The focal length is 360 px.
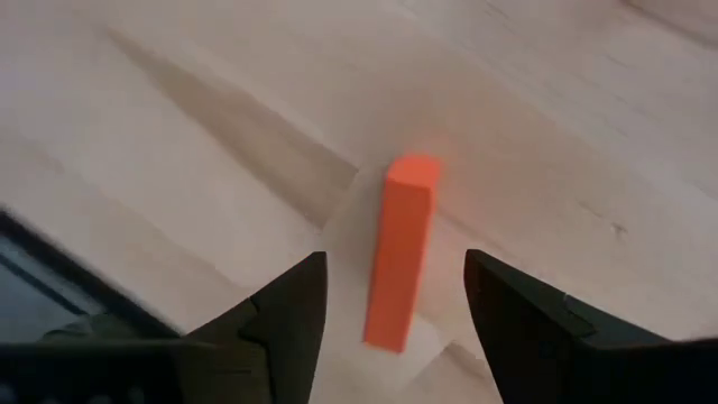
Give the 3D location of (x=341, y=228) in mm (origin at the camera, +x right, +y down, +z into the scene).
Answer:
(-10, 10, 147)

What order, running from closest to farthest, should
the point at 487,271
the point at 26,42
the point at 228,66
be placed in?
the point at 487,271, the point at 228,66, the point at 26,42

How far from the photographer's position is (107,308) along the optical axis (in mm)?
205

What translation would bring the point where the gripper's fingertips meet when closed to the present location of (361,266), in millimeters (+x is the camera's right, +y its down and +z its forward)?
(-12, 8, 41)

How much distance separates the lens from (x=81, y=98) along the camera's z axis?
159mm

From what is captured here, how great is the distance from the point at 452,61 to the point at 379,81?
0.024 m

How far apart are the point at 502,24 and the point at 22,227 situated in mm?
259

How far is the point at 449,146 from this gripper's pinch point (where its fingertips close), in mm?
44

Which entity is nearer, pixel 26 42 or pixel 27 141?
pixel 26 42

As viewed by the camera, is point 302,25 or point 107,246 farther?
point 107,246

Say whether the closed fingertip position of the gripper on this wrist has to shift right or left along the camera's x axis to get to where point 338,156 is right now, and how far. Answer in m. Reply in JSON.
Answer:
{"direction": "left", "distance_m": 0.021}

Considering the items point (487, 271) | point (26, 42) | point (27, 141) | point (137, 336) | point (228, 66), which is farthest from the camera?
point (137, 336)

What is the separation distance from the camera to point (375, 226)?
0.142 meters

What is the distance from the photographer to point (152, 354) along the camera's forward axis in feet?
0.115

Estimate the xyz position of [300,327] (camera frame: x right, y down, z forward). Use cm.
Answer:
(-1.4, 2.5, 7.4)

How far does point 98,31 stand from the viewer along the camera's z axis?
145 millimetres

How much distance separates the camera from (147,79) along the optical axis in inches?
5.76

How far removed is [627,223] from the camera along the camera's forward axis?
118 millimetres

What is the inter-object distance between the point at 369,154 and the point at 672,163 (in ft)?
0.309

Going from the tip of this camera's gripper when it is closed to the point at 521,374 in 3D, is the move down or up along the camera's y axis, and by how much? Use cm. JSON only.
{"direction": "down", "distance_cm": 1.8}

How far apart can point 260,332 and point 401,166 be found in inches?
2.76

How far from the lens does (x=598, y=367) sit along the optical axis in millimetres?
55

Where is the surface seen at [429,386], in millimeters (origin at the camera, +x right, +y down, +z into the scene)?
(28, 83, 164)

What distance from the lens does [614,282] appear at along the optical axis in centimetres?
12.5

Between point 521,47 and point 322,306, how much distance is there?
0.095 meters

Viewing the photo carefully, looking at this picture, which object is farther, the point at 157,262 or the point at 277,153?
the point at 157,262

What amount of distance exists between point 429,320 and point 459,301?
16mm
